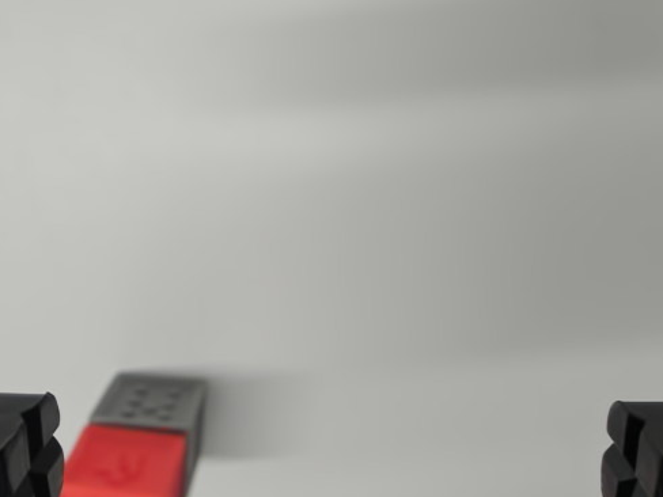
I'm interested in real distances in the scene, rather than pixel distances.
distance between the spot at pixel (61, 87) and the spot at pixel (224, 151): 9 centimeters
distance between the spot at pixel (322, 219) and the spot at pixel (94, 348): 16 centimeters
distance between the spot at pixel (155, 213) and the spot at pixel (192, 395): 11 centimeters
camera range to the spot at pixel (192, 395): 41 centimeters
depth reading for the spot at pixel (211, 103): 38 centimeters
